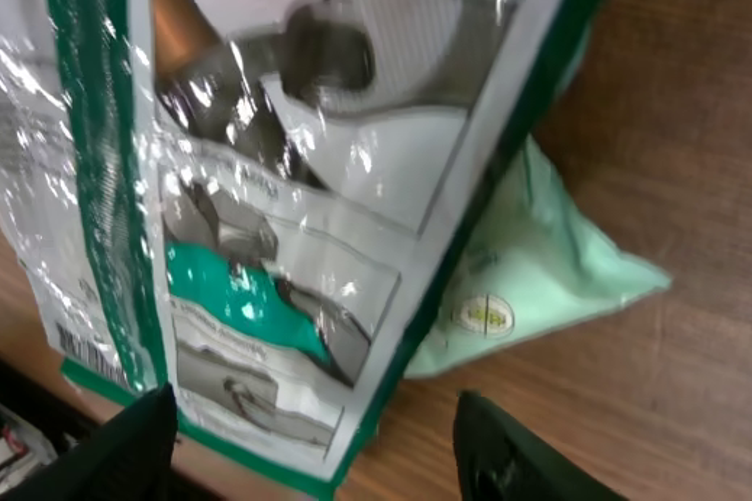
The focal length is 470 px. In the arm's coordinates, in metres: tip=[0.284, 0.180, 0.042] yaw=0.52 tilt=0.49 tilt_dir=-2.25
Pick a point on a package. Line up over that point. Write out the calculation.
Package: at (277, 271)
Where the gripper would land: (337, 370)
Gap right in the image: about -0.013 m
Gap up in the image: about 0.024 m
Image right, in the arm's axes = (cos(yaw), sin(yaw)) = (cos(0.52), sin(0.52)) = (0.868, 0.497)
Image up, in the arm's axes = (-sin(yaw), cos(yaw)) = (-0.497, 0.868)
Move = gap right * image right + gap up * image up = -0.013 * (0.868, 0.497) + 0.024 * (-0.497, 0.868) = (-0.023, 0.014) m
Target = tip + move = (0.284, 0.180) + (-0.023, 0.014) = (0.261, 0.194) m
Distance to move = sqrt((-0.023)^2 + 0.014^2) = 0.027 m
Lined up already (within 0.02 m)? 0.027 >= 0.02, so no
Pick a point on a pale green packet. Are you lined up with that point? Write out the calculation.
Pale green packet: at (536, 285)
Where the gripper would land: (337, 370)
Gap right in the image: about 0.033 m
Gap up in the image: about 0.026 m
Image right, in the arm's axes = (cos(yaw), sin(yaw)) = (cos(0.52), sin(0.52)) = (0.868, 0.497)
Image up, in the arm's axes = (-sin(yaw), cos(yaw)) = (-0.497, 0.868)
Move = gap right * image right + gap up * image up = 0.033 * (0.868, 0.497) + 0.026 * (-0.497, 0.868) = (0.016, 0.039) m
Target = tip + move = (0.284, 0.180) + (0.016, 0.039) = (0.300, 0.219) m
Distance to move = sqrt(0.016^2 + 0.039^2) = 0.042 m
Lined up (within 0.02 m)? 0.042 >= 0.02, so no
